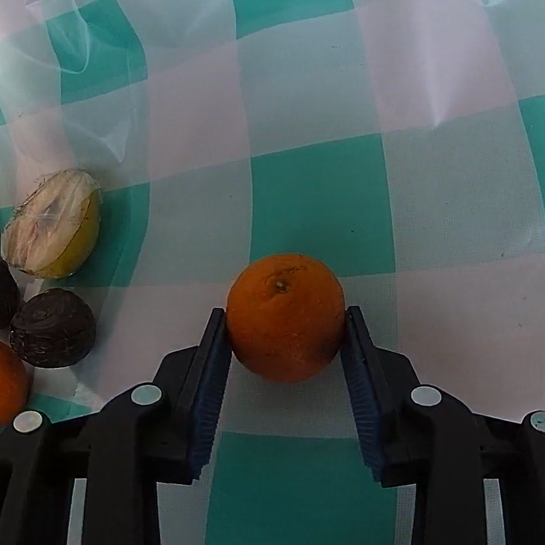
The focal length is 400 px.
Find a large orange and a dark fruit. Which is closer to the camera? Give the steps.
Large orange: pixel (284, 306), depth ≈ 10.4 cm
Dark fruit: pixel (54, 326), depth ≈ 13.1 cm
Depths: 10.4 < 13.1
Closer to the camera: large orange
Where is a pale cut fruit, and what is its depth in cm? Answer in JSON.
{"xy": [50, 233], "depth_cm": 16.4}
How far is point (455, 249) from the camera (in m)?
0.129
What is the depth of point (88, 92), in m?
0.199
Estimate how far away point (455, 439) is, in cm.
6.1
